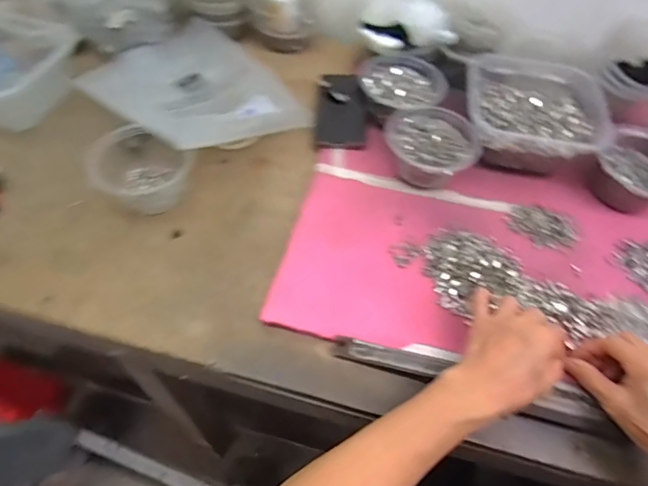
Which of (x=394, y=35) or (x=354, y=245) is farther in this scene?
(x=394, y=35)

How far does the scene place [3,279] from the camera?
1.532 feet

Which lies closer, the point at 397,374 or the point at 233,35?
the point at 397,374

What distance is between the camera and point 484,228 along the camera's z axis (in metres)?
0.535

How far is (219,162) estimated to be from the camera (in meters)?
0.586

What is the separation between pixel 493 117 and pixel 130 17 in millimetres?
535

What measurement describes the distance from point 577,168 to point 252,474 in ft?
3.035

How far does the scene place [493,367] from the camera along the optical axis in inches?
14.56

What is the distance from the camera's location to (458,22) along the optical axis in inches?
25.71

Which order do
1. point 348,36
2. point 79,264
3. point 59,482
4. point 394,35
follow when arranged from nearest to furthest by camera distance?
point 79,264
point 394,35
point 348,36
point 59,482

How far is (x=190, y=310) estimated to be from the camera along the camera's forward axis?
461 mm

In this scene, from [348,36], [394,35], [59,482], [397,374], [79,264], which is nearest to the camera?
[397,374]

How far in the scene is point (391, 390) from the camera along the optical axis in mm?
430

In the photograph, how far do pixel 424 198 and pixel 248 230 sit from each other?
22.2 cm

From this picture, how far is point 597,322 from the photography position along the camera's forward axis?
18.48 inches

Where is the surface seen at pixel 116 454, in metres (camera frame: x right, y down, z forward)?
(-0.403, 0.411, 0.850)

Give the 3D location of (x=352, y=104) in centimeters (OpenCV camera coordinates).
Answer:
(4.0, -20.0, 63.2)

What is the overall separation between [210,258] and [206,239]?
2.9 centimetres

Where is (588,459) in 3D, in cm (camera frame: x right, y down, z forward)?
(24.4, 19.9, 40.3)

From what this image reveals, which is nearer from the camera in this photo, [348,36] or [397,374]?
[397,374]

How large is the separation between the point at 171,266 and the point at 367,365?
242 mm

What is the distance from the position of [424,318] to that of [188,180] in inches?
13.34

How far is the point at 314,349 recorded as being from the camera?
44.8 centimetres
